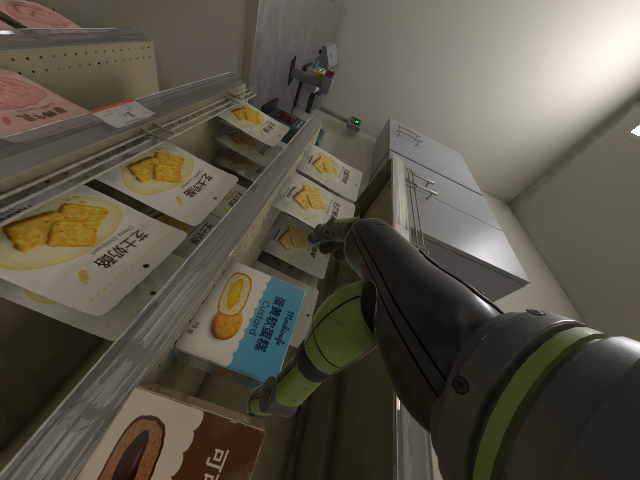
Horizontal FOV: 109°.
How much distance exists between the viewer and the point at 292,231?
502 mm

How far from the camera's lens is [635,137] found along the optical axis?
4.375ft

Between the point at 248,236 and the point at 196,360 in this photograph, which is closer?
the point at 196,360

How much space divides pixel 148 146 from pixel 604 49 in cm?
233.9

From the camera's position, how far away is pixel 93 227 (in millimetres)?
244

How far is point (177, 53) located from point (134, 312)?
83.2 cm

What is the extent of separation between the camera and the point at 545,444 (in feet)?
0.134

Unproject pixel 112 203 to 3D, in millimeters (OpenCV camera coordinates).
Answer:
(-251, -44, 276)

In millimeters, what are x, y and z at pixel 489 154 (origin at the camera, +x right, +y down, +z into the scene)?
(1340, -676, 1807)

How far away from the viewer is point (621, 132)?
4.672 ft

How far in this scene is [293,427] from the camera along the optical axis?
479 millimetres

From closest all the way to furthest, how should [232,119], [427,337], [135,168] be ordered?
[427,337] → [135,168] → [232,119]

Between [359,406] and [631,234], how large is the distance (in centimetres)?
180.9

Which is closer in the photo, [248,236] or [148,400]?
[148,400]

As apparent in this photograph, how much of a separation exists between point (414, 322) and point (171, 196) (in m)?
0.348

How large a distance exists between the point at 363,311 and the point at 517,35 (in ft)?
6.931

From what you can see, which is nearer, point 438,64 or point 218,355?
point 218,355

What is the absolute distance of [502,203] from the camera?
200.5cm

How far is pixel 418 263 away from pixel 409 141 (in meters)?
1.575

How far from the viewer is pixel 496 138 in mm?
1725

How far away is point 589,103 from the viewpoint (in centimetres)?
148.3

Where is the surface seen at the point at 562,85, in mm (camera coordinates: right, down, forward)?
(1544, -984, 1455)

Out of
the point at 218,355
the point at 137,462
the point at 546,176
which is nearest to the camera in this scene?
the point at 137,462
